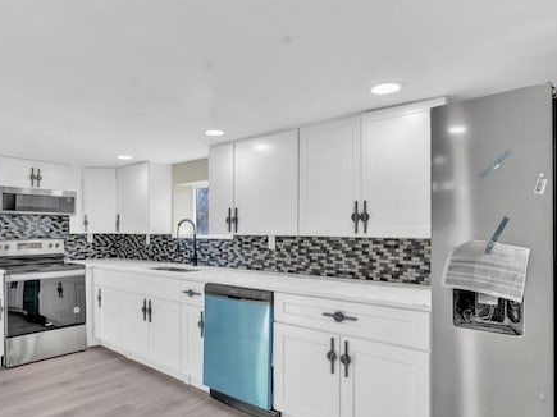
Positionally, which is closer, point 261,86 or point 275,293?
point 261,86

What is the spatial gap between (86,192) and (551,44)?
4.50 meters

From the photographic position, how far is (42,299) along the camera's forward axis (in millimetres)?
3756

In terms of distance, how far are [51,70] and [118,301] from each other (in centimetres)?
272

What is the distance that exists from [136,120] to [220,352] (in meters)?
1.89

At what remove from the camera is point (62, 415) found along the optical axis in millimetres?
2561

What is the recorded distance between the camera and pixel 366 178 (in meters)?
2.70

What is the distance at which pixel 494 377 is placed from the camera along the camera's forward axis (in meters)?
1.70

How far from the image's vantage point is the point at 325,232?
2.89 m

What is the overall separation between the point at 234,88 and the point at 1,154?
3079mm

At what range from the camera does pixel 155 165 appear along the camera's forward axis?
4354 millimetres

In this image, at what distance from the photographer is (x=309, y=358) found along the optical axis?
2490 mm

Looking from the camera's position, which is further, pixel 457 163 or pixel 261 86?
pixel 261 86

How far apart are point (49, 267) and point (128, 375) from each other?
153 centimetres

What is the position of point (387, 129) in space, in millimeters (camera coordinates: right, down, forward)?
(691, -511, 2617)

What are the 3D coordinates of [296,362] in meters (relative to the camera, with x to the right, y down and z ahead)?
(0.11, 1.03, 2.55)

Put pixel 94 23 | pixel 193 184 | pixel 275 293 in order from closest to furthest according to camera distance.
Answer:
pixel 94 23 < pixel 275 293 < pixel 193 184

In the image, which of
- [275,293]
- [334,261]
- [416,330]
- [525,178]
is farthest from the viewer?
[334,261]

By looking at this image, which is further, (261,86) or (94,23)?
(261,86)

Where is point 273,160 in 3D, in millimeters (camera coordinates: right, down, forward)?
(-58, -396, 3191)

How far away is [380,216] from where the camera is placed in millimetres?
2638

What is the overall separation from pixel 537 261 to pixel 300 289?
1.30 meters

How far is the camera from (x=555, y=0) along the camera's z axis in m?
1.47
